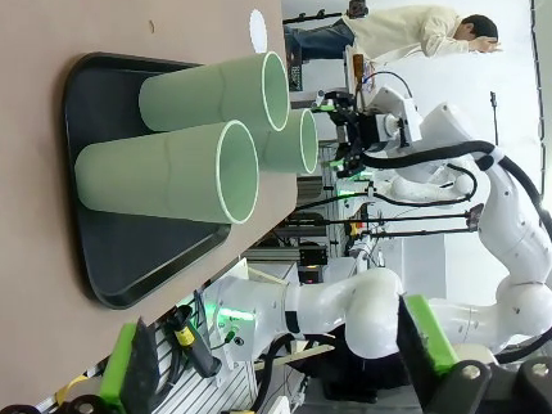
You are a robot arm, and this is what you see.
Hey, quick question: would the cup be too wide for the gripper if the fingers open to 6 centimeters? Yes.
Taking the cup as the starting point, is the black tray at (132, 253) up or down in the frame? Down.
